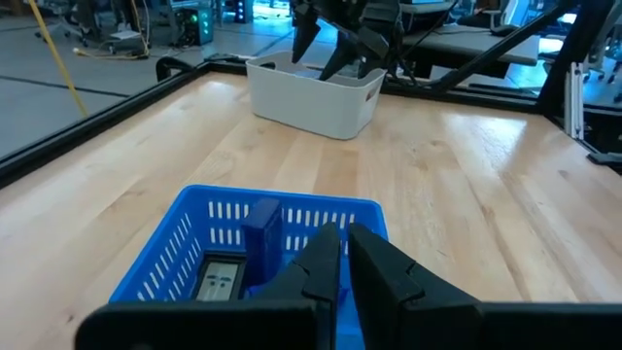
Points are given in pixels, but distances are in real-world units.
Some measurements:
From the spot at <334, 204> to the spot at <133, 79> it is 3333 mm.
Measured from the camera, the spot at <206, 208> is 251 mm away.
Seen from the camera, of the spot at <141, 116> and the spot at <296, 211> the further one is the spot at <141, 116>.
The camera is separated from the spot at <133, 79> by 2942 mm.
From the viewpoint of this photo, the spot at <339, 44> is 463 mm away.
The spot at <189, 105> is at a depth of 530 mm.
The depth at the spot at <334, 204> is 248 mm.
